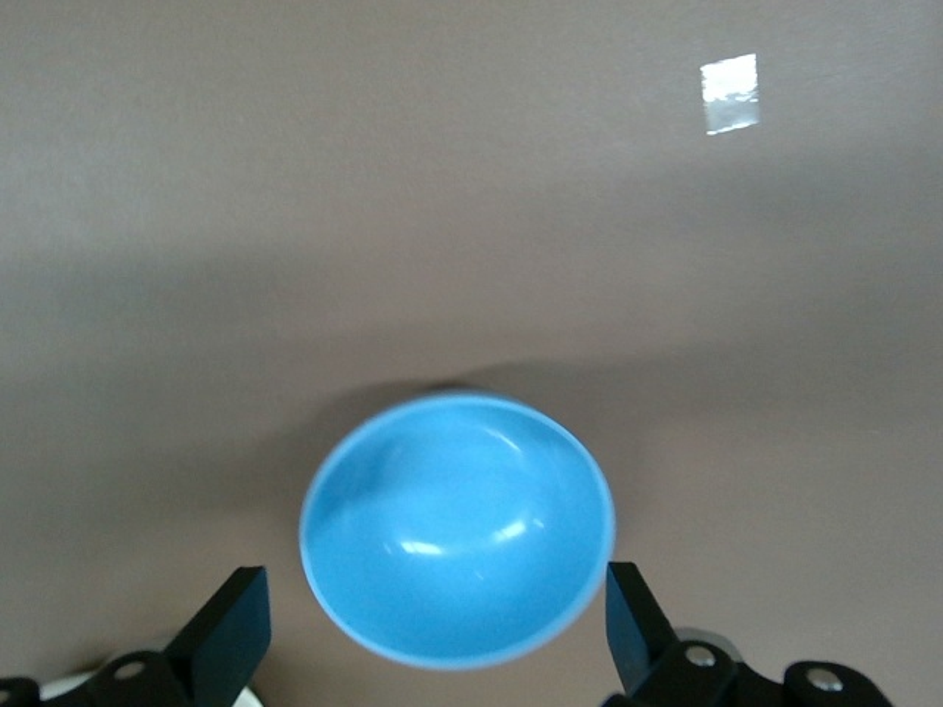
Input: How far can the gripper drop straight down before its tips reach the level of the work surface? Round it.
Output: About 5 inches.
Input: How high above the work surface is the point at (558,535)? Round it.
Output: About 1 inch.
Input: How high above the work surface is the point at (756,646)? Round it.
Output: About 0 inches.
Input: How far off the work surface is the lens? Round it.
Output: About 10 inches.
